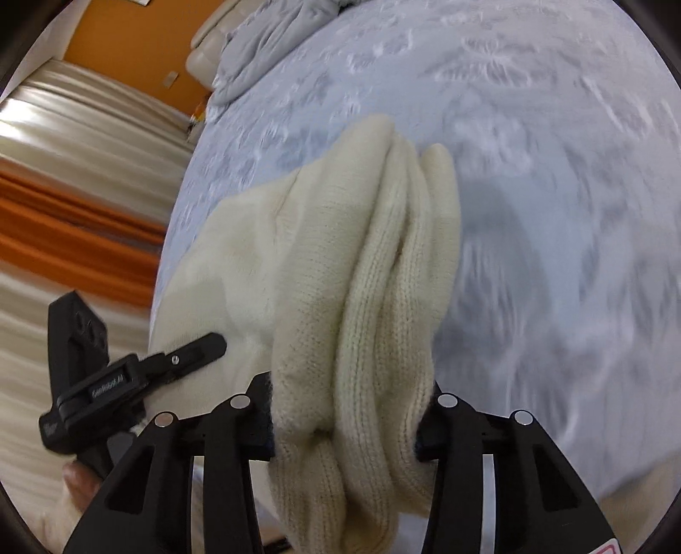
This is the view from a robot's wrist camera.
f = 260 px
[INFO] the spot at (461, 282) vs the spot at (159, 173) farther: The spot at (159, 173).
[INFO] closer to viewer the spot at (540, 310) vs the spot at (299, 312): The spot at (299, 312).
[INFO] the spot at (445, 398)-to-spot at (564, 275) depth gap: 0.034m.
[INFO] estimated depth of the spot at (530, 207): 0.134m.
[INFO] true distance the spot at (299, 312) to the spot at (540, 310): 0.132m.
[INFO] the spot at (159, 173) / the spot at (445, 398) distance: 1.932m.
